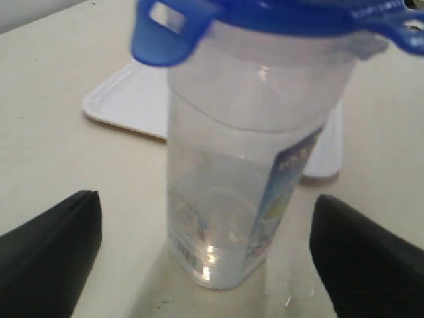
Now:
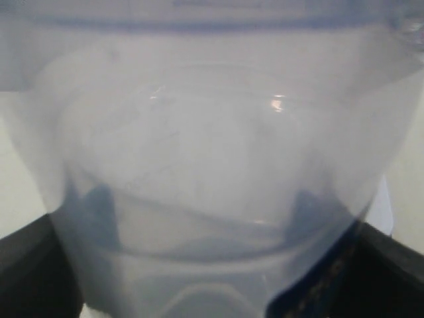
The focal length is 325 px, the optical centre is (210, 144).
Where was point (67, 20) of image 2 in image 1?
out of view
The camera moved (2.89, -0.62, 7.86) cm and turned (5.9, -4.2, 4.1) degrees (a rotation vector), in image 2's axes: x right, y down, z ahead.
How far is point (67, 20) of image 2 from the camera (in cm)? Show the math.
Match in image 1: out of view, so can't triangulate
Depth ≈ 31.2 cm
